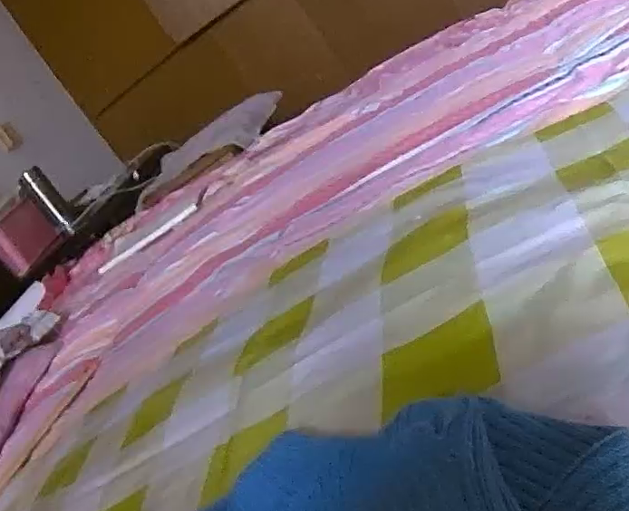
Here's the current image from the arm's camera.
### From the camera, how far is point column 594, row 351? I need it in metres. Round it.
0.23

### Report the point-to-point distance between point column 594, row 351 and point column 1, row 256. I need it in metres. Round it.
1.60

### Need to know if point column 1, row 256 is further from the camera than point column 522, row 309.
yes

### Tell me the distance between point column 522, row 309 and point column 483, row 149. I need it in metres. Round it.
0.23

### What is the distance between the camera and point column 217, row 494? I need it in metres. Round it.
0.32

### Tell me if point column 181, row 140 is nearer to the camera than 1 m.
no

### Can you tell how far point column 483, row 149 is from the camera? I need it in metres. Round it.
0.48

